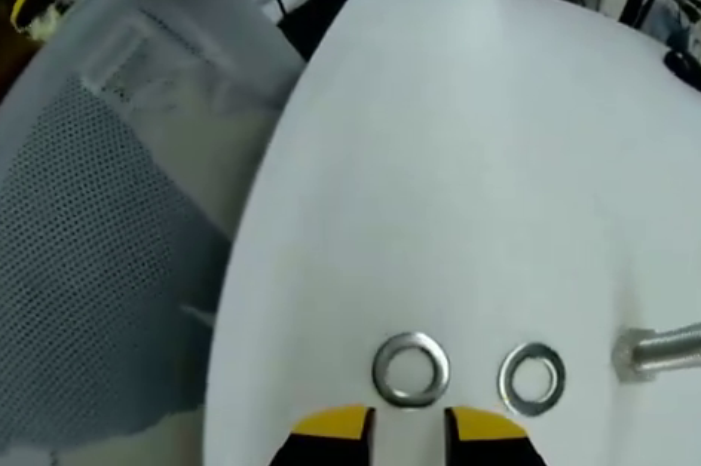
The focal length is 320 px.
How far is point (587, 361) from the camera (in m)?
0.137
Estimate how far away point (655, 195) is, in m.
0.167
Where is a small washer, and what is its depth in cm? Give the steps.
Location: (403, 342)
Opposite edges: (373, 370), (449, 370)
Apparent size = 449 − 373 = 76 px
Actual size ≈ 3.5 cm
Depth = focal length × actual size / apparent size = 320 × 3.5 / 76 = 14.7 cm
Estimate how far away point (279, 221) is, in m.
0.164
